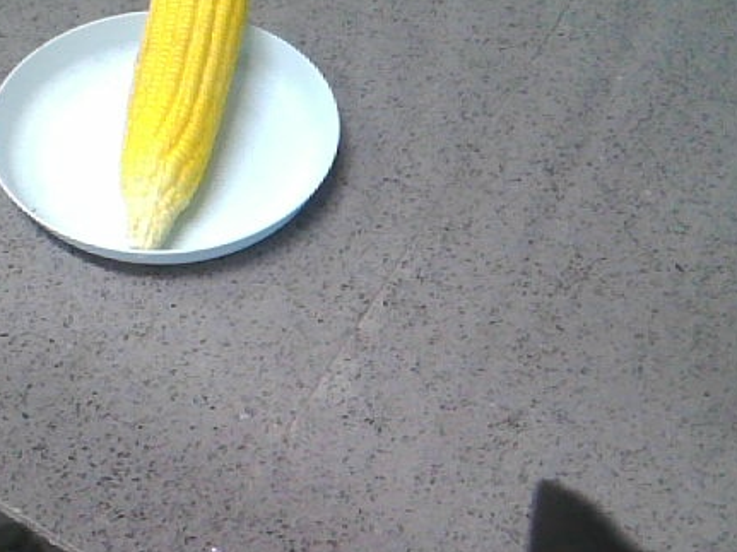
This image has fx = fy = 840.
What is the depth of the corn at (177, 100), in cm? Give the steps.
Actual size ~ 4.6 cm
Edges: (133, 91), (223, 111)
Size in pixels = sqrt((223 - 133)**2 + (111 - 91)**2) = 92 px
Depth = focal length * actual size / size in pixels = 840 * 4.6 / 92 = 42.0 cm
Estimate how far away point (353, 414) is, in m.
0.370
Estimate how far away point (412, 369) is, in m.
0.384
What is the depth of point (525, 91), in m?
0.494
